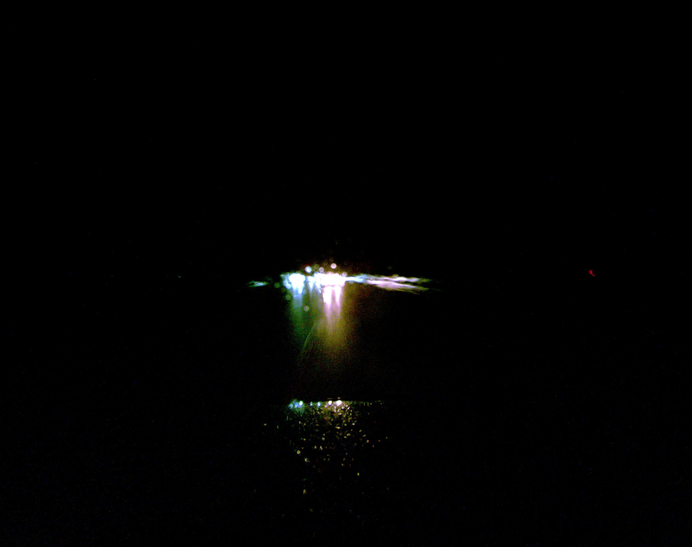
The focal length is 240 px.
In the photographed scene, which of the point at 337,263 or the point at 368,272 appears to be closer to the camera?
the point at 368,272

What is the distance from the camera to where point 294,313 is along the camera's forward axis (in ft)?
35.1

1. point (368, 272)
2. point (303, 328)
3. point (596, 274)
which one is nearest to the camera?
point (303, 328)

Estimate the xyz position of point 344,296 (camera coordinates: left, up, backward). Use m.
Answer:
(0.19, -1.43, -17.14)

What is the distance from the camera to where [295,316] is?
402 inches

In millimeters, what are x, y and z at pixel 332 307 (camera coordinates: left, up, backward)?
(740, -1565, -12157)

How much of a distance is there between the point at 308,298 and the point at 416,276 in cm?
1267

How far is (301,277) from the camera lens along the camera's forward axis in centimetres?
5691

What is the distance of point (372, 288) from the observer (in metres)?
22.0

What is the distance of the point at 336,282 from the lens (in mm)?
33404

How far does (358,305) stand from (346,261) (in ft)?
193

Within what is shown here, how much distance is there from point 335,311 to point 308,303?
4.09 m

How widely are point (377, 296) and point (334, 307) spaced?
4.73 meters

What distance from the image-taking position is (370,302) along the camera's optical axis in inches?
524

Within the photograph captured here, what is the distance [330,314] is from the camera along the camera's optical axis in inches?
400

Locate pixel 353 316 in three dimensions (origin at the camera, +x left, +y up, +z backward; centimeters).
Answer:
(-22, -157, -938)

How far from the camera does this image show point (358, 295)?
17.3 metres

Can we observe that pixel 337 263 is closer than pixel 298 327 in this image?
No

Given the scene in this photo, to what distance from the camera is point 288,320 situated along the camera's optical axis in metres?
9.21

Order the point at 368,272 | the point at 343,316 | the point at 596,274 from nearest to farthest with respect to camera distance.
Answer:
the point at 343,316, the point at 368,272, the point at 596,274

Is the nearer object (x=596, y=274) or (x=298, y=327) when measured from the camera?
(x=298, y=327)

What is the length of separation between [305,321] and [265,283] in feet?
96.8

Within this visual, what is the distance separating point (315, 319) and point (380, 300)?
19.2 ft
